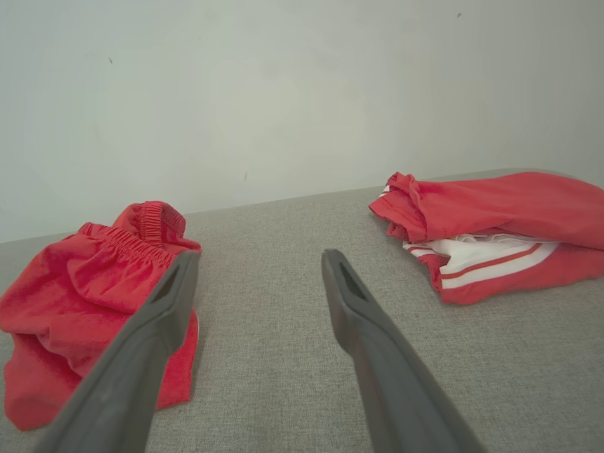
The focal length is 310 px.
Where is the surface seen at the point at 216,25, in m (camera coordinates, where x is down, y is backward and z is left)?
(-0.321, -0.506, 0.138)

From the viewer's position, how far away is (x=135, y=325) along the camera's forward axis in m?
0.072

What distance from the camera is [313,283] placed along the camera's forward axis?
0.882 ft

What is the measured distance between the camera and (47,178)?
0.605 meters

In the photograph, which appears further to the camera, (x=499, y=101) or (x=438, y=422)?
(x=499, y=101)

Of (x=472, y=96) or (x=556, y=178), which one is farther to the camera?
(x=472, y=96)

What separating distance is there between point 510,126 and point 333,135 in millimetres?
303

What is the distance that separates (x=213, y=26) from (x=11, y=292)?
1.593 feet

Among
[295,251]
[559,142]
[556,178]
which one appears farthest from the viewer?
[559,142]

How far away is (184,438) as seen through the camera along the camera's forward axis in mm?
167

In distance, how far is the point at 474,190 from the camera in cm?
33.1

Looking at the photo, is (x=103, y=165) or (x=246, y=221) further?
(x=103, y=165)

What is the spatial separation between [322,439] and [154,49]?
0.603 m

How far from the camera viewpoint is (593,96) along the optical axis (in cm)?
55.4

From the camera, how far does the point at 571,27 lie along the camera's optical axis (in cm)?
51.3

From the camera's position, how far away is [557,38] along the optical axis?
1.706 ft

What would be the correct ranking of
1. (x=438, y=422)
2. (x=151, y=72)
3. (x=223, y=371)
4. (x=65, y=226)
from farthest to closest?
(x=65, y=226) > (x=151, y=72) > (x=223, y=371) > (x=438, y=422)

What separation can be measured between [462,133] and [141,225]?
54.9cm

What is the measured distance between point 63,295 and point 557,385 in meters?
0.313

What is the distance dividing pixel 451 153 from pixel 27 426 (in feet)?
2.196

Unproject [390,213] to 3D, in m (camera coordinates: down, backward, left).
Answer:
(-0.013, -0.311, -0.084)

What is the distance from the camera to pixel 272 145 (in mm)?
587

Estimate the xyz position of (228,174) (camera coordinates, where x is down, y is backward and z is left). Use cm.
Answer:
(-10.3, -60.8, 14.3)
